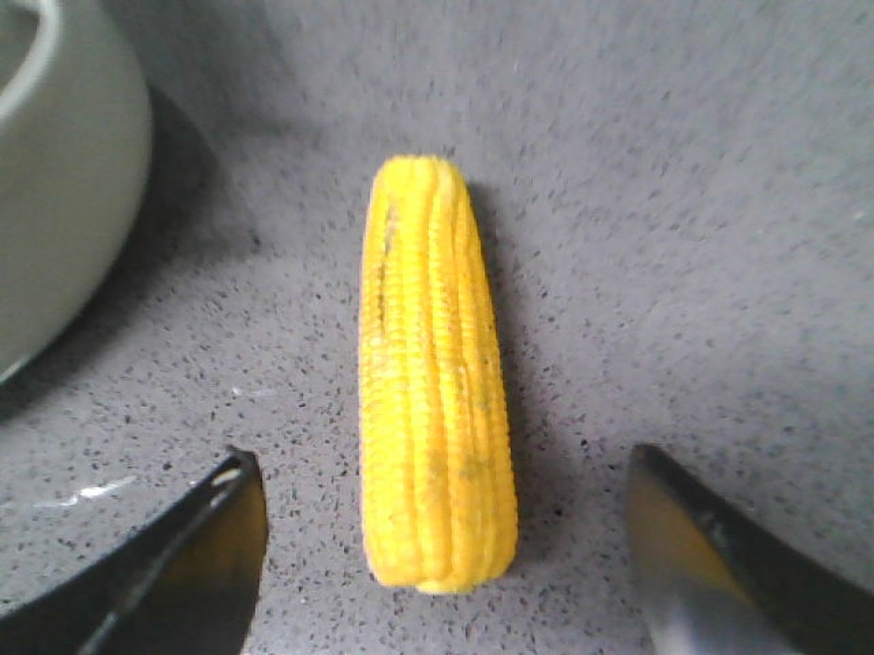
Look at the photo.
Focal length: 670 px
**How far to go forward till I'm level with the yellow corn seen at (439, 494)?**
6.6 cm

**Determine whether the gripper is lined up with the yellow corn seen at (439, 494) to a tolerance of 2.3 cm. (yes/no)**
no

